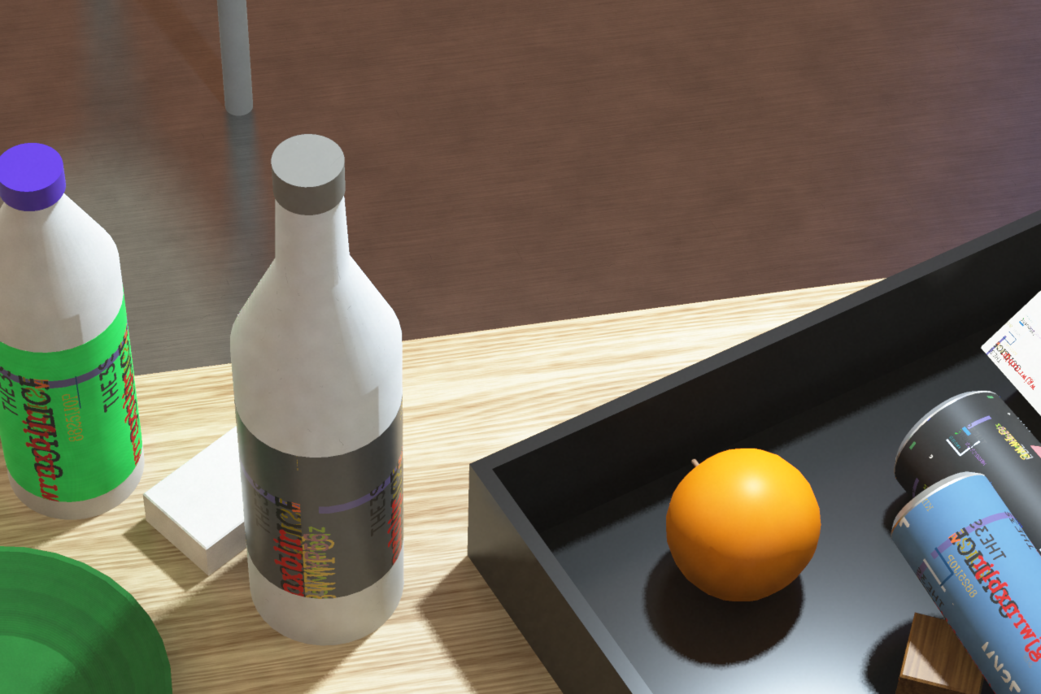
The bottle at (319, 417) and point (506, 268) differ in depth, and the closer of them is the bottle at (319, 417).
Of point (142, 366) and the box at (202, 505), the camera is farther from point (142, 366).
Straight-line distance, the bottle at (319, 417) to the box at (202, 505): 0.18 m.
